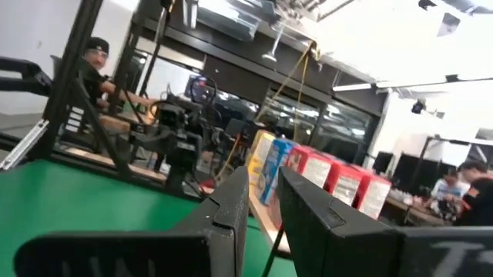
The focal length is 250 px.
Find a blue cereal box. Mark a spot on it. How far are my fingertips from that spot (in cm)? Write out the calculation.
Where the fingertips would meet: pixel (268, 181), depth ≈ 10.9 cm
Blue cereal box: pixel (281, 146), depth ≈ 47.4 cm
Forward = object depth − fingertip depth = 47.4 − 10.9 = 36.5 cm
Right of the fingertips ≈ 6.0 cm
Down from the fingertips ≈ -0.3 cm
Straight-line distance = √(forward² + right² + down²) = √(36.5² + 6.0² + (-0.3)²) = 37.0 cm
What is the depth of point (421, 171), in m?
3.572
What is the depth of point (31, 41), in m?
2.830
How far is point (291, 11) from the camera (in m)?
3.581
